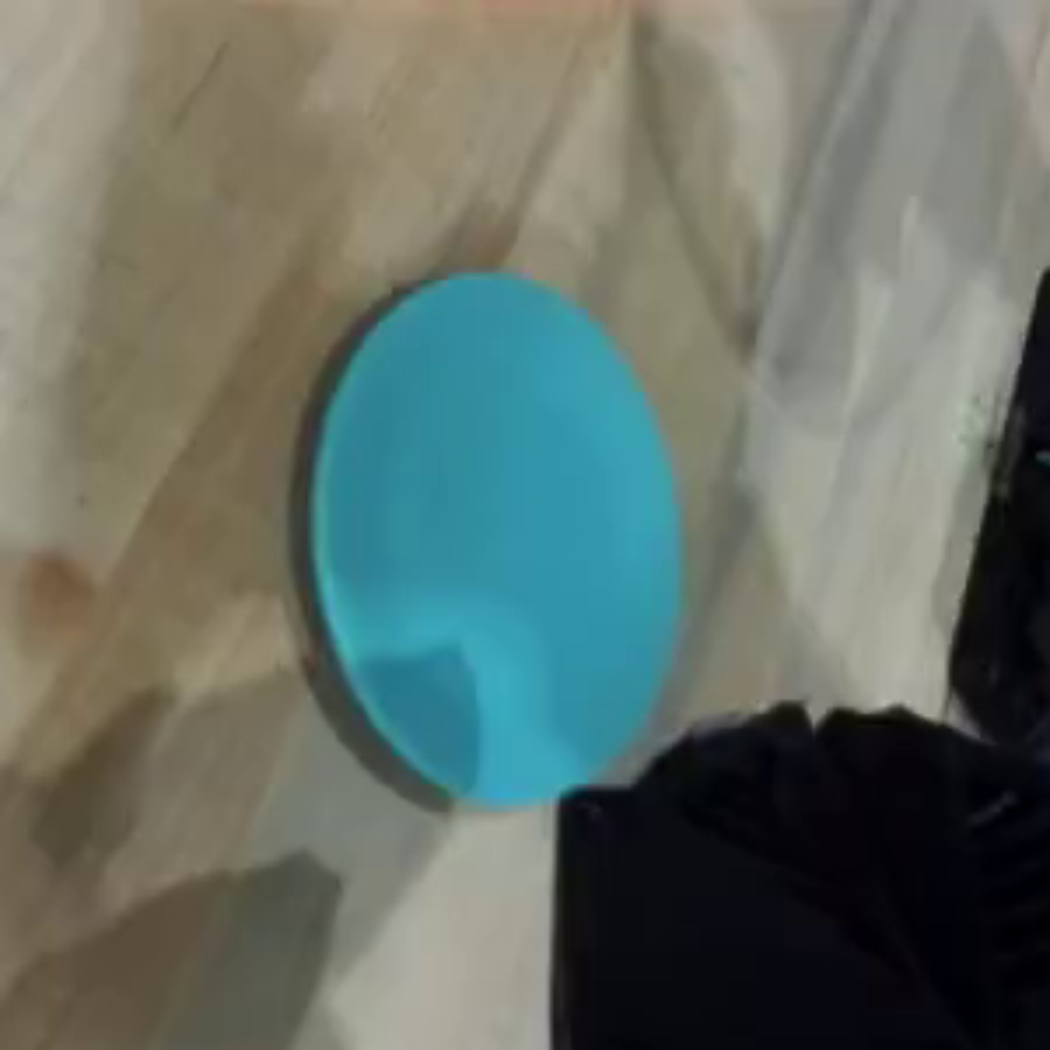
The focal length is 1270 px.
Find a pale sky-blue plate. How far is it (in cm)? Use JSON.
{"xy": [498, 505], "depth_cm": 27.6}
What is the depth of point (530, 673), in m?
0.282
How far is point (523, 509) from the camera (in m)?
0.282
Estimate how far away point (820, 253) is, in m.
0.392
